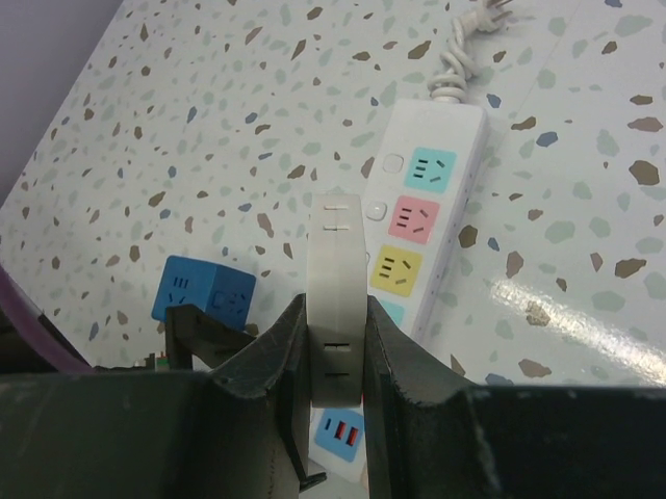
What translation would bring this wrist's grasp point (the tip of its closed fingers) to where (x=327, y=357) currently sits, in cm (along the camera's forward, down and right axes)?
(-3.5, 1.0, -0.2)

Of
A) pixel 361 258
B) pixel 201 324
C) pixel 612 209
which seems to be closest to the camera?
pixel 361 258

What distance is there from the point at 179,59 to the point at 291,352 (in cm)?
53.8

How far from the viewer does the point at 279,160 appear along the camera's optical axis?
417 mm

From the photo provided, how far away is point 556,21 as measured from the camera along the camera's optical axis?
1.119 ft

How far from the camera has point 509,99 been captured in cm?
34.1

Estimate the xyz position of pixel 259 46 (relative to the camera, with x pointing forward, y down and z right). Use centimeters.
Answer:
(46.6, -24.0, -9.4)

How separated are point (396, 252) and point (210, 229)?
215 millimetres

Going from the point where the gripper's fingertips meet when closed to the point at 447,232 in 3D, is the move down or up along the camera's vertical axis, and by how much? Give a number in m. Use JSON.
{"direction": "up", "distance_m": 0.035}

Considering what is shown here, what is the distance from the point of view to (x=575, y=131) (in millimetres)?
315

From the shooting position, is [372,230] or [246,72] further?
[246,72]

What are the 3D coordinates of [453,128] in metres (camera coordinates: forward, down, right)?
(0.320, -0.100, 0.088)

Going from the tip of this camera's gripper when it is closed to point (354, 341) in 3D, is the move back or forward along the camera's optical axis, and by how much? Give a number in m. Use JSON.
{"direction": "back", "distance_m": 0.037}

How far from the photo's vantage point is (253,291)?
392mm

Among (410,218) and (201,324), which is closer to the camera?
(201,324)

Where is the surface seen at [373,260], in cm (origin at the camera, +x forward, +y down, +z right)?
(32.1, 0.4, 2.5)

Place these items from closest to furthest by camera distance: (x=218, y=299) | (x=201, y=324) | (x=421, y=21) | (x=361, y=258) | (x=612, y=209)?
(x=361, y=258), (x=201, y=324), (x=612, y=209), (x=218, y=299), (x=421, y=21)

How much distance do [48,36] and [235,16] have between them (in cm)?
30.9

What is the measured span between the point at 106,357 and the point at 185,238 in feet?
0.516

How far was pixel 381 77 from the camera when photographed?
394 mm

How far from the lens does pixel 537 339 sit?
0.292 m

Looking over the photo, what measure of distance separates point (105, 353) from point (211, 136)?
26.8 centimetres

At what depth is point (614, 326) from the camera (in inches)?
10.88

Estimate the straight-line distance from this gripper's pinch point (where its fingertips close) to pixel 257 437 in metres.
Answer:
0.097

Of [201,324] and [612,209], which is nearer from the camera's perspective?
[201,324]

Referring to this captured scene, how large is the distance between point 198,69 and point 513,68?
36.2cm

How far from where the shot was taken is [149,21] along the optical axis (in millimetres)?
559
